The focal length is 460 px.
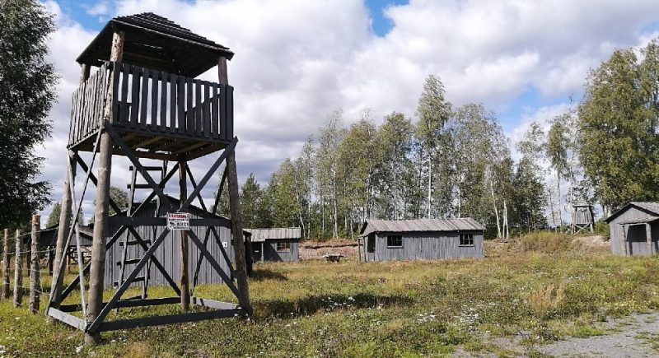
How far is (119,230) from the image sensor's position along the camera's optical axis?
1157 cm

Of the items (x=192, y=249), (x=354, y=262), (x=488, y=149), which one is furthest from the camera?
(x=488, y=149)

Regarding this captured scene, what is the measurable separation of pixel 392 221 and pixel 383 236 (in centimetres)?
241

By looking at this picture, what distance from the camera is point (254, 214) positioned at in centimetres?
7181

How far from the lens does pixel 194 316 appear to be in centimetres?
1033

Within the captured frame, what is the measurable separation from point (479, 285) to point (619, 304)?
5728 mm

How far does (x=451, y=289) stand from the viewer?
56.8 ft

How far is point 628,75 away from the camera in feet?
153

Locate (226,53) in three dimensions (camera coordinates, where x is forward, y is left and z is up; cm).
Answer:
(1175, 264, 320)

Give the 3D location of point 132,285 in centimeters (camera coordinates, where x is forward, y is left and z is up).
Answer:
(2127, 911, -495)

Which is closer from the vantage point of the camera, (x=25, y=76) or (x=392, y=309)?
(x=392, y=309)

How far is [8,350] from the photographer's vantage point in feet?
27.6

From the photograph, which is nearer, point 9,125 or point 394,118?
point 9,125

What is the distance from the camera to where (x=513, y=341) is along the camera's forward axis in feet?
30.0

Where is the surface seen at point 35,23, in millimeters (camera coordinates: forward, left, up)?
(21156, 13533, 7154)

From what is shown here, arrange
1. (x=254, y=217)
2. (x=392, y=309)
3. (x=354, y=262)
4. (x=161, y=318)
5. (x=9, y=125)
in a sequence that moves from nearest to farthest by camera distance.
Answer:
(x=161, y=318), (x=392, y=309), (x=9, y=125), (x=354, y=262), (x=254, y=217)

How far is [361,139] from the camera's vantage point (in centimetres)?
5781

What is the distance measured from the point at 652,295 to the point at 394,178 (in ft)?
148

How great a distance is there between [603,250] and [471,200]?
20637 mm

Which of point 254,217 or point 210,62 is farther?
point 254,217

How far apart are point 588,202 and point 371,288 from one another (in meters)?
46.6

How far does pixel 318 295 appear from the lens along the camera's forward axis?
16141 mm

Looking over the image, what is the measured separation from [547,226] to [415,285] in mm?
56256
